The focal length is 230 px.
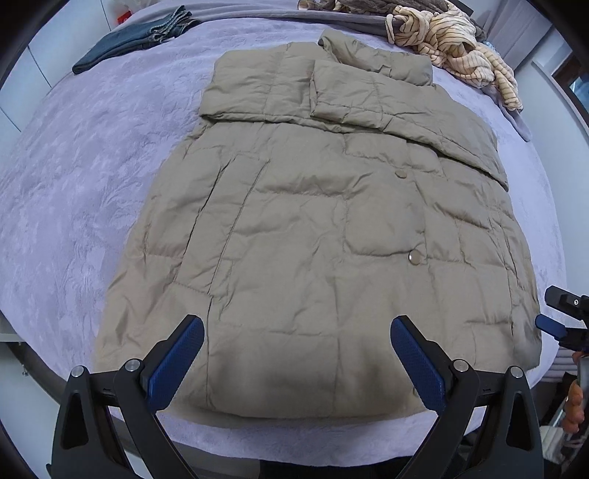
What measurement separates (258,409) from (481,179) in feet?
1.360

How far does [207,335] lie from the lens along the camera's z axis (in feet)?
0.557

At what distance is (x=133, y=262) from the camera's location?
18.0 cm

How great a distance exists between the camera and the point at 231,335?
0.562ft

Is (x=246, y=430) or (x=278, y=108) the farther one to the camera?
(x=278, y=108)

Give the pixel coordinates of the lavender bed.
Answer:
(74, 177)

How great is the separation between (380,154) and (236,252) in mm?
204

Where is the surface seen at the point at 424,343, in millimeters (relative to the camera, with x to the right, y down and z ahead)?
(52, 37, 77)

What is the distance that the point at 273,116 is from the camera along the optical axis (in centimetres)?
24.6

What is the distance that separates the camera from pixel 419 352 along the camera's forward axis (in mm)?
74

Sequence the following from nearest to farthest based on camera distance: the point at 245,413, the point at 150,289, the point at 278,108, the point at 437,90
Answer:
the point at 245,413 < the point at 150,289 < the point at 278,108 < the point at 437,90

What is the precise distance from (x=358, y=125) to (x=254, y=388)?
0.318 m

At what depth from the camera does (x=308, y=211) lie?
21.3 cm

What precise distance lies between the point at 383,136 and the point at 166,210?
27.6cm

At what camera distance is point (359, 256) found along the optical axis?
19.7 centimetres

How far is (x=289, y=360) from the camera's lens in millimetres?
164

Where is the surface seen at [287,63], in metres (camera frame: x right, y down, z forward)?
(-0.014, -0.289, 0.260)

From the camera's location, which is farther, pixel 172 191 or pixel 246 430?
pixel 172 191
